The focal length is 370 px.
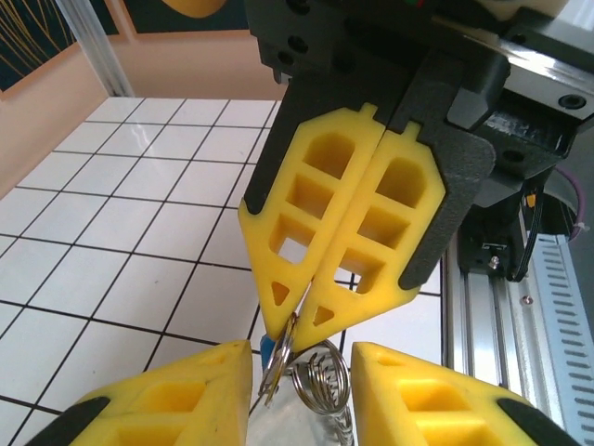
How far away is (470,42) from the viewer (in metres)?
0.087

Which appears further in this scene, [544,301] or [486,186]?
[544,301]

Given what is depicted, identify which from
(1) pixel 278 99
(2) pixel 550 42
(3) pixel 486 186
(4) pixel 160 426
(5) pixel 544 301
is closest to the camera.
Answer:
(4) pixel 160 426

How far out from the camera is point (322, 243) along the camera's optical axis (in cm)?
9.5

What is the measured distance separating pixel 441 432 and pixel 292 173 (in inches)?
2.52

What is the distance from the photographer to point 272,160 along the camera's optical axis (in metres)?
0.096

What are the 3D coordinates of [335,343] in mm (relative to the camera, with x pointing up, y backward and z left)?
(-124, -385, -42)

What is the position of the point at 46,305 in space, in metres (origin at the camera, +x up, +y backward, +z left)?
(-0.101, -0.459, 0.313)

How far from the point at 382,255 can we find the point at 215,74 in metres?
0.788

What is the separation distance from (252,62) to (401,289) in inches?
29.44

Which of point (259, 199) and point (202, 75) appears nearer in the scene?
point (259, 199)

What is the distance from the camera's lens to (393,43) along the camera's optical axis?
0.308 feet

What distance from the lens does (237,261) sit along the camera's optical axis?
1.543ft

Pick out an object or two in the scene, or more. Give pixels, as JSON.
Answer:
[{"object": "keyring", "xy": [282, 351]}]

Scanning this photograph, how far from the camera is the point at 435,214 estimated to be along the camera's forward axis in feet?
0.303

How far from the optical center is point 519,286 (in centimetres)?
40.1

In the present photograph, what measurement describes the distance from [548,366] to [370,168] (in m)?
0.365

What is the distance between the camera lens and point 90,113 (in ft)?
2.573
